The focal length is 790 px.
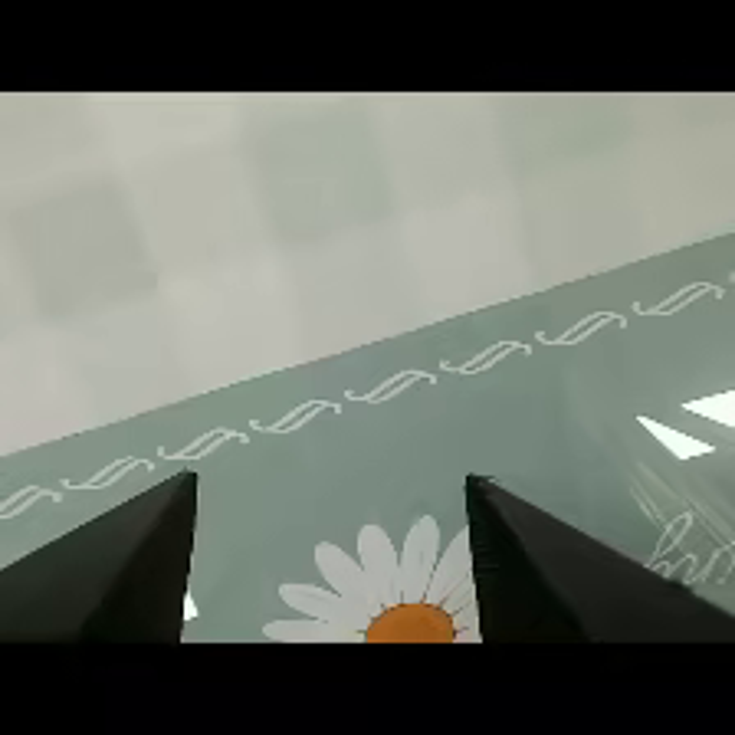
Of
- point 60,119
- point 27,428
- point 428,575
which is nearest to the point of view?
point 60,119

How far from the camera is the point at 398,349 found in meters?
0.273

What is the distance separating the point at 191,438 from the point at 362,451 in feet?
0.201

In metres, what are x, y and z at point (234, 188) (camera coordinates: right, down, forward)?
(-0.033, -0.060, 0.245)

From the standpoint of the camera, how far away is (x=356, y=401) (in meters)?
0.279

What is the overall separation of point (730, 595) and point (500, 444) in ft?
0.436

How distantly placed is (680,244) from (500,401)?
8.2cm

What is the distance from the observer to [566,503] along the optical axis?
307mm

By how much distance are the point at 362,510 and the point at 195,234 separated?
120 millimetres

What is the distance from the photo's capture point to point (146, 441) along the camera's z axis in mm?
276

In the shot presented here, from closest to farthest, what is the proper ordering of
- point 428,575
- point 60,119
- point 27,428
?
point 60,119 → point 27,428 → point 428,575

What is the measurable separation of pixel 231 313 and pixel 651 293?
146 mm

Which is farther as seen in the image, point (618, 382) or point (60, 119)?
point (618, 382)

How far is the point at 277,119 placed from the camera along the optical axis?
23.8cm

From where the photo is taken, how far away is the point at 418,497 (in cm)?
29.8

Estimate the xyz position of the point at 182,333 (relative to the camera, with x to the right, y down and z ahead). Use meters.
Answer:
(-0.053, -0.016, 0.262)

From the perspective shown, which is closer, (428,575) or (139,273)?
(139,273)

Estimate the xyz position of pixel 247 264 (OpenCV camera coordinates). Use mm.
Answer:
(-30, -38, 255)

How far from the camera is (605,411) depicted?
29.3 cm

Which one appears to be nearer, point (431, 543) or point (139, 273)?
point (139, 273)

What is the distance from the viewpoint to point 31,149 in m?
0.233

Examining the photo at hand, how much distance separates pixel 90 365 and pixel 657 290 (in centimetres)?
19.7

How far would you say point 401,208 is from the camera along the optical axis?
0.253 meters
